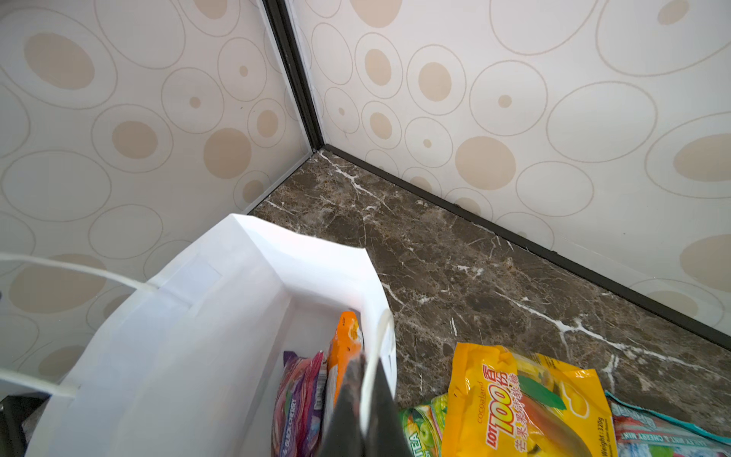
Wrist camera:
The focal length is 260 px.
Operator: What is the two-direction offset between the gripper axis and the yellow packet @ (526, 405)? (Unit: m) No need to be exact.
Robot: right 0.18 metres and down 0.20 metres
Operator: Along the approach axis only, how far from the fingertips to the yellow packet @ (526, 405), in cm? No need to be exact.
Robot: ~10 centimetres
